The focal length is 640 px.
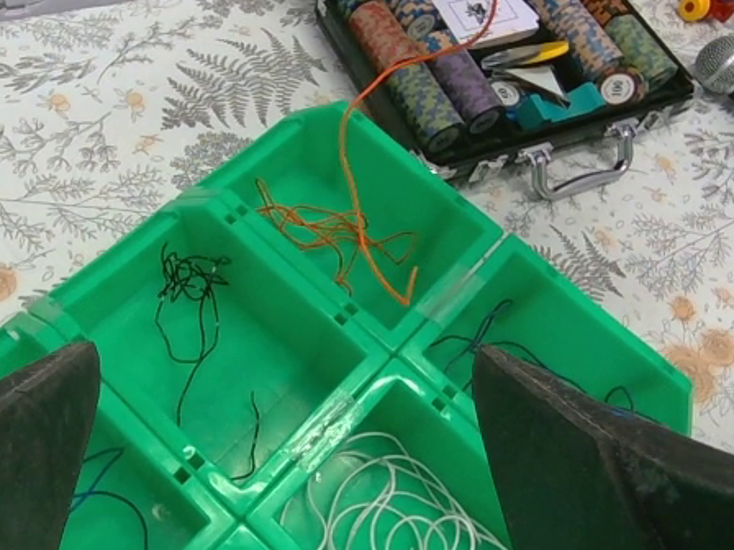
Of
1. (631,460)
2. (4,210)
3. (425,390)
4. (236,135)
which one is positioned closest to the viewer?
(631,460)

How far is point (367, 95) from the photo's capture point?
53.2 centimetres

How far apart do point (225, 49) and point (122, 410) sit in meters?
0.350

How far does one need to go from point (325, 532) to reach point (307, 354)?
0.108m

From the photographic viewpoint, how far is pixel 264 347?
0.422 m

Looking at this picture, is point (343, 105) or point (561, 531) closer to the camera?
point (561, 531)

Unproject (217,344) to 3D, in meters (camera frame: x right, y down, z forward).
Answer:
(-0.099, 0.046, 0.415)

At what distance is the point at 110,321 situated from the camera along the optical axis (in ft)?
1.320

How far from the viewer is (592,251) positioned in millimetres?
540

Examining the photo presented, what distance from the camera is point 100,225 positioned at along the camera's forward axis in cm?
43.8

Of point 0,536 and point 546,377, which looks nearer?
point 0,536

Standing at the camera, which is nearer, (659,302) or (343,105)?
(343,105)

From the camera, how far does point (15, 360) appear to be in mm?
346

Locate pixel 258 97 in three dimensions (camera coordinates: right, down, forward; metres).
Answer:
(-0.091, -0.147, 0.527)

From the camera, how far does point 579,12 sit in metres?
0.607

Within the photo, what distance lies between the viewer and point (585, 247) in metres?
0.540

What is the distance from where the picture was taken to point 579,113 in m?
0.565

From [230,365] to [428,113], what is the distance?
0.246 m

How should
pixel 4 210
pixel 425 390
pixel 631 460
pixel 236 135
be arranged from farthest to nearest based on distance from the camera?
pixel 236 135
pixel 4 210
pixel 425 390
pixel 631 460

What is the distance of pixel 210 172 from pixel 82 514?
23.6 cm

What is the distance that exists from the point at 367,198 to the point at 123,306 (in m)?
0.190

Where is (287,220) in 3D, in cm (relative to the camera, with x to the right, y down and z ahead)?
(-5.9, -4.0, 47.1)

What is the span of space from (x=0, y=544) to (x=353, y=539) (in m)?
0.312
